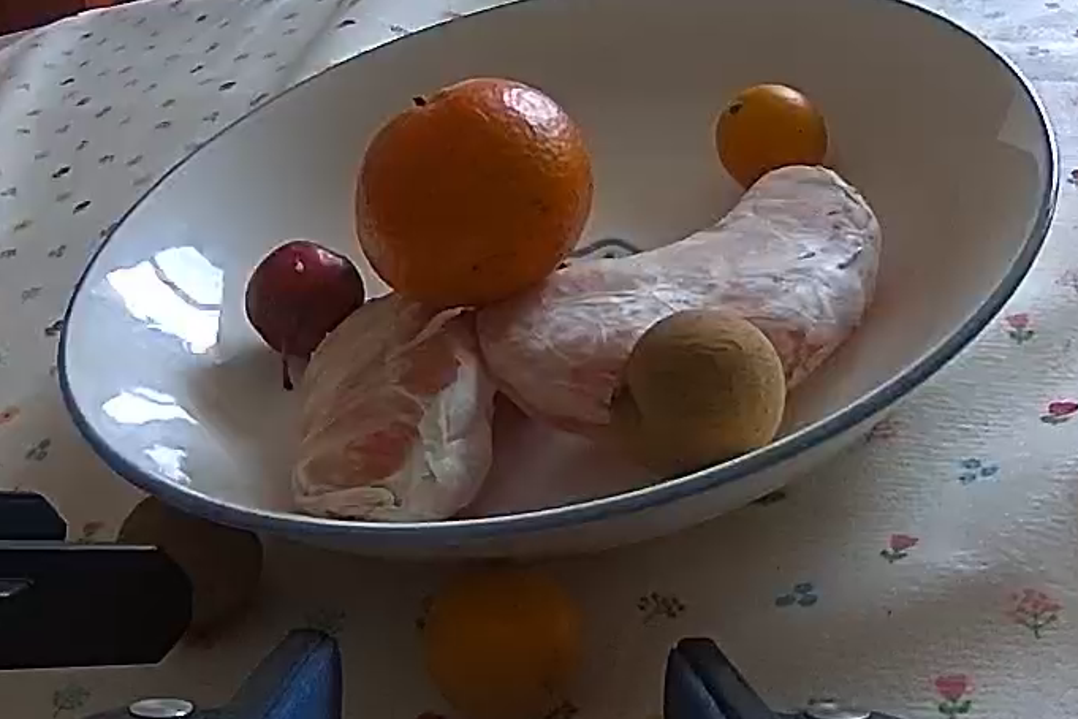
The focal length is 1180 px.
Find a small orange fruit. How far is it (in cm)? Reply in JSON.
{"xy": [469, 203], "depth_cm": 20.0}
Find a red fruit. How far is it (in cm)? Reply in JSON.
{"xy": [303, 290], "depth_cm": 25.1}
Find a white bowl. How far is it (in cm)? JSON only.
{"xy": [936, 125], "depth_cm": 23.2}
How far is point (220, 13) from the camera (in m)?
0.540
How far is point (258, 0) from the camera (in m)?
0.539
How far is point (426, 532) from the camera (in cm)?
15.9
